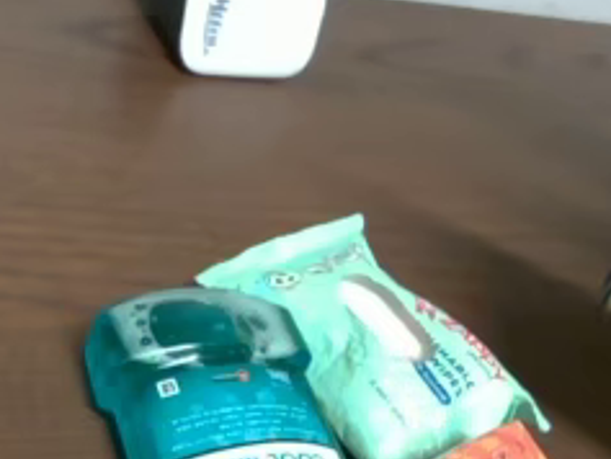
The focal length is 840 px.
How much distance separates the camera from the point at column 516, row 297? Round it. Approximately 42 centimeters.
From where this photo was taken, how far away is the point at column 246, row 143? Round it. Approximately 46 centimeters.
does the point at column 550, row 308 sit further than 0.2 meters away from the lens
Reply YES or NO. YES.
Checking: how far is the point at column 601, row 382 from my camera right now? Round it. Approximately 39 centimeters.
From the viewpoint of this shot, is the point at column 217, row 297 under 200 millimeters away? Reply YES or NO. NO.
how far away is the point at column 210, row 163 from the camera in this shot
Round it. Approximately 43 centimeters.
